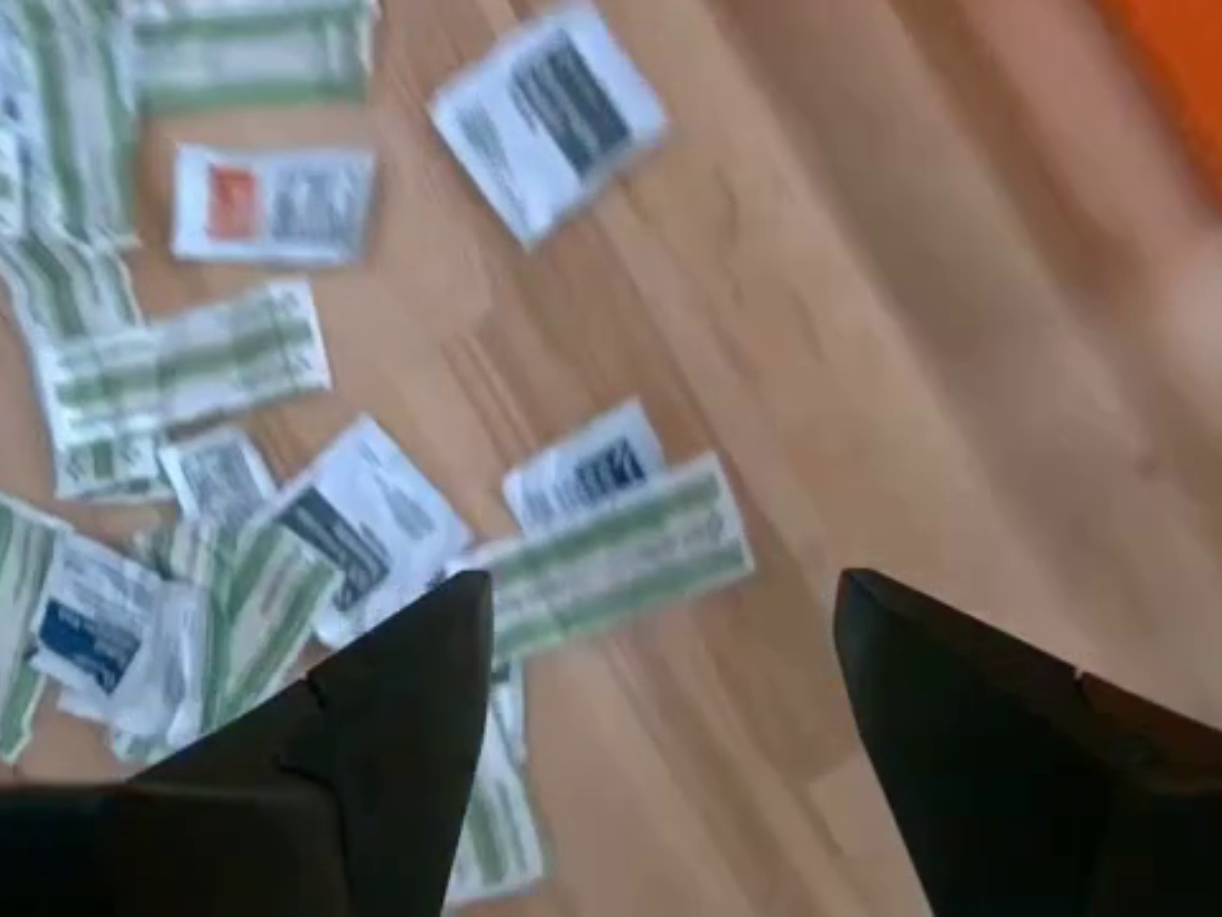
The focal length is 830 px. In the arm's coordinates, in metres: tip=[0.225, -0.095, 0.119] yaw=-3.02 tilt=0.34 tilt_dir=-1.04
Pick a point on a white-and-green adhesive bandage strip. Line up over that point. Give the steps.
White-and-green adhesive bandage strip: pixel (230, 54)
Spot straight below the gripper: (702, 497)
Offset right in the picture ≈ -0.143 m
Offset up in the picture ≈ 0.134 m
Picture right, in the arm's axes = (cos(yaw), sin(yaw)) = (cos(-3.02), sin(-3.02)) = (-0.993, -0.121)
Picture up, in the arm's axes = (-sin(yaw), cos(yaw)) = (0.121, -0.993)
Move = offset right · picture right + offset up · picture up = -0.143 · (-0.993, -0.121) + 0.134 · (0.121, -0.993) = (0.158, -0.116) m
Target = tip + move = (0.225, -0.095) + (0.158, -0.116) = (0.383, -0.211) m
Length of the move = √(0.158² + (-0.116)²) = 0.196 m
Lined up already (within 0.02 m)? 0.196 ≥ 0.02, so no
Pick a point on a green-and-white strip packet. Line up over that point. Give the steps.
Green-and-white strip packet: pixel (653, 548)
Spot straight below the gripper: (702, 497)
Offset right in the picture ≈ -0.015 m
Offset up in the picture ≈ -0.015 m
Picture right, in the arm's axes = (cos(yaw), sin(yaw)) = (cos(-3.02), sin(-3.02)) = (-0.993, -0.121)
Picture up, in the arm's axes = (-sin(yaw), cos(yaw)) = (0.121, -0.993)
Move = offset right · picture right + offset up · picture up = -0.015 · (-0.993, -0.121) + (-0.015) · (0.121, -0.993) = (0.013, 0.017) m
Target = tip + move = (0.225, -0.095) + (0.013, 0.017) = (0.238, -0.078) m
Length of the move = √(0.013² + 0.017²) = 0.021 m
Lined up already (within 0.02 m)? 0.021 ≥ 0.02, so no
